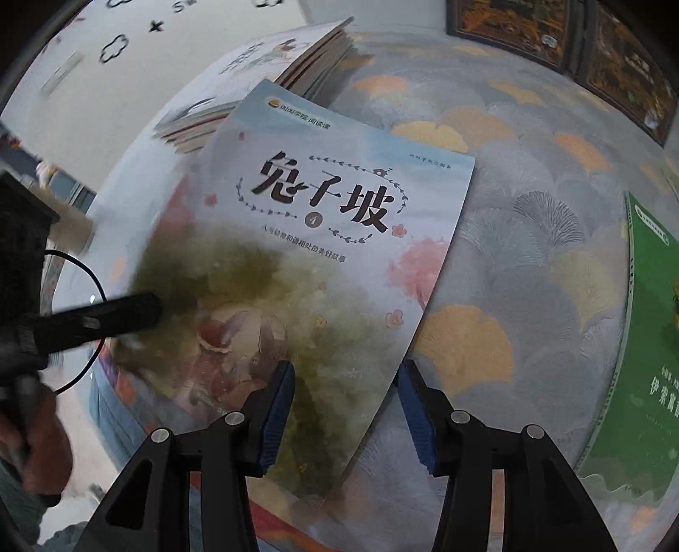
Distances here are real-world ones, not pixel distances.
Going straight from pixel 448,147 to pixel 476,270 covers 10 centimetres.
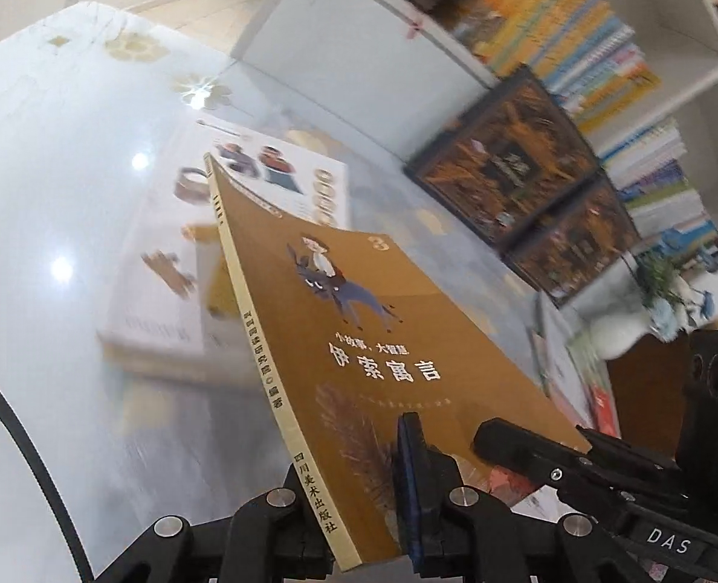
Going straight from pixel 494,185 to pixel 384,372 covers 43 centimetres.
